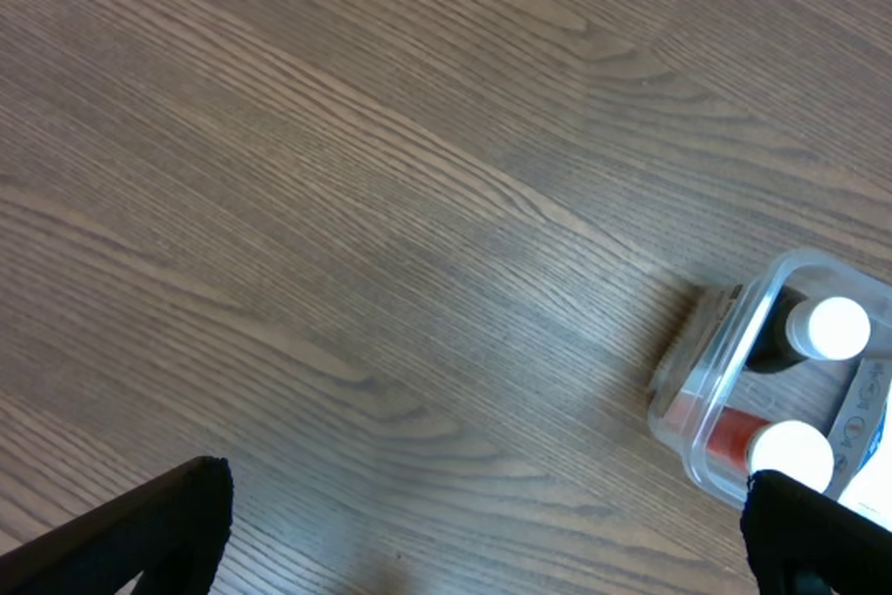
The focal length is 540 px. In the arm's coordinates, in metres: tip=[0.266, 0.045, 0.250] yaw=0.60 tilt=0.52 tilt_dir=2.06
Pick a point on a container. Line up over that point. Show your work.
Container: at (702, 387)
Going straight down, the gripper lands at: (459, 374)
Offset right in the image ≈ 0.123 m
Offset up in the image ≈ 0.001 m
Image right, in the arm's axes = (cos(yaw), sin(yaw)) = (cos(0.60), sin(0.60)) = (0.825, 0.565)
Image up, in the arm's axes = (-sin(yaw), cos(yaw)) = (-0.565, 0.825)
Move = offset right * image right + offset up * image up = 0.123 * (0.825, 0.565) + 0.001 * (-0.565, 0.825) = (0.101, 0.070) m
Target = tip + move = (0.266, 0.045) + (0.101, 0.070) = (0.367, 0.115) m
Length of the move = sqrt(0.101^2 + 0.070^2) = 0.123 m
Already lined up (within 0.02 m)? 0.123 >= 0.02, so no
